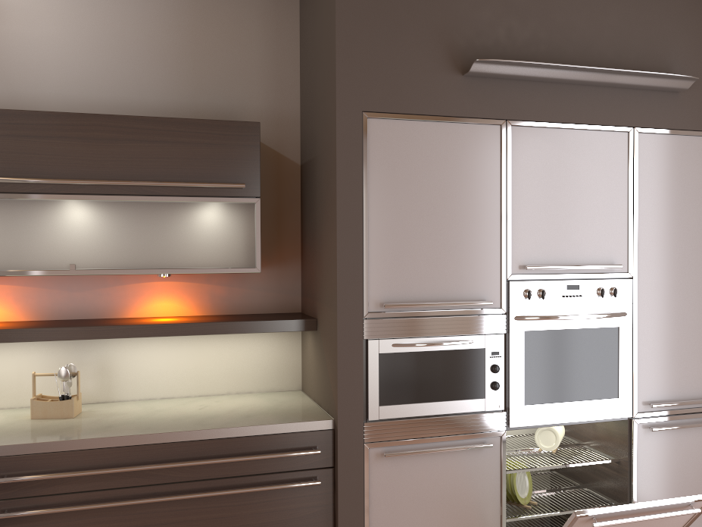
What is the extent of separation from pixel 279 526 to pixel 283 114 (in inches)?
67.5

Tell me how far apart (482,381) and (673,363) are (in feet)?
3.02

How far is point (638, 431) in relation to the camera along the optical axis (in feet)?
9.41

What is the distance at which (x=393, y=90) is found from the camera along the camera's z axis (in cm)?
251

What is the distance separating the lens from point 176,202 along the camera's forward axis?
2.58 metres

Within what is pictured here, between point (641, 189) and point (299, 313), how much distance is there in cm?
156

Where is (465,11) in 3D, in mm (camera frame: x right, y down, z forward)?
(441, -970, 2595)

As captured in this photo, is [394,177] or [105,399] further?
[105,399]

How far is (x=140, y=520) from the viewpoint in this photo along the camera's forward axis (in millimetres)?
2312

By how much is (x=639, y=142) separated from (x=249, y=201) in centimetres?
165

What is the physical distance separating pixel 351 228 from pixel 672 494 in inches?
73.1

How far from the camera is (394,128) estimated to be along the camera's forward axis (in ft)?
8.29

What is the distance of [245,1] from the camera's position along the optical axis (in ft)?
9.66

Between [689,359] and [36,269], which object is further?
[689,359]

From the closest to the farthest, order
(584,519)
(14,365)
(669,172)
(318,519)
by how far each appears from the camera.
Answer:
(584,519)
(318,519)
(14,365)
(669,172)

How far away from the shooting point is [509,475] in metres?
2.90

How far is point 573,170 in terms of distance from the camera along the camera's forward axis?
2755mm

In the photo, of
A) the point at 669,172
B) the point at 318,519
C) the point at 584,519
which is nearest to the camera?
the point at 584,519

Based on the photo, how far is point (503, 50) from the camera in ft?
8.68

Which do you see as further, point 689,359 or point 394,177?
point 689,359

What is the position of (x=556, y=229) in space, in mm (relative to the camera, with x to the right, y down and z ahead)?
(838, -139, 2736)

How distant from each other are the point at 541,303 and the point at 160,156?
1605mm

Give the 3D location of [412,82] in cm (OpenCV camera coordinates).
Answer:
(23, -68, 253)
